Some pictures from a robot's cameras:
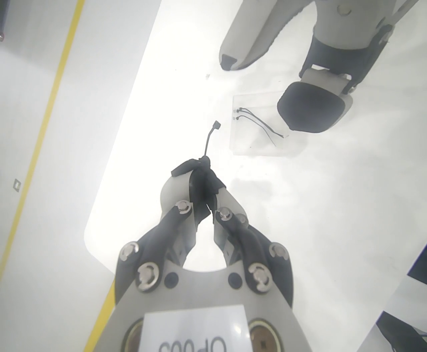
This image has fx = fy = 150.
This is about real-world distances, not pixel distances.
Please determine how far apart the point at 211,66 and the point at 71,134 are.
About 59.8 inches apart.
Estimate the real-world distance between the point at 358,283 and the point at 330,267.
It's about 1.5 inches.
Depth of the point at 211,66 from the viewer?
12.2 inches from the camera.
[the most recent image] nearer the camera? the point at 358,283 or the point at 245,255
Pretty sure it's the point at 245,255.
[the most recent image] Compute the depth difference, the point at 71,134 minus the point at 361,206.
Something like 41.4 inches.
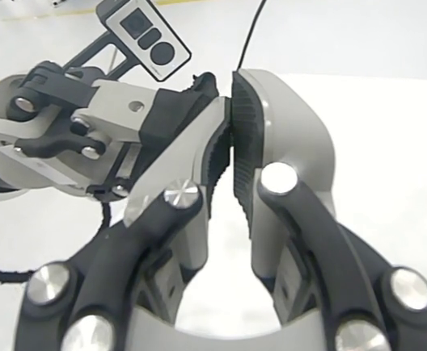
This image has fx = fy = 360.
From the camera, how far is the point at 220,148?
I'd estimate 4.3 inches.
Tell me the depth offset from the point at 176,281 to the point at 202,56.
86.1 inches, approximately.
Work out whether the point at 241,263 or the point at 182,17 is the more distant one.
The point at 182,17 sits farther back.
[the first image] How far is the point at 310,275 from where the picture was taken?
The depth is 9.8 inches.
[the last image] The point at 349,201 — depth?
About 16.3 inches.
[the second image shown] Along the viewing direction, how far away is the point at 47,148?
Estimated at 6.3 inches.
